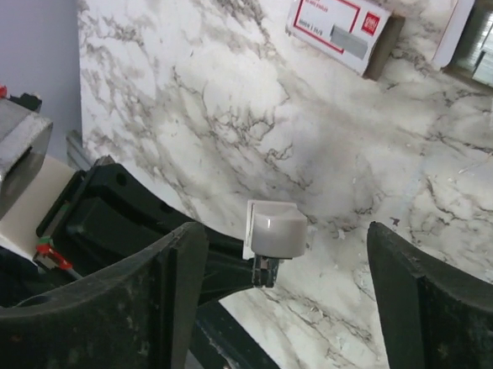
1. Check whether the box at [339, 21] sits less than 0.07m away from the jaw tips.
No
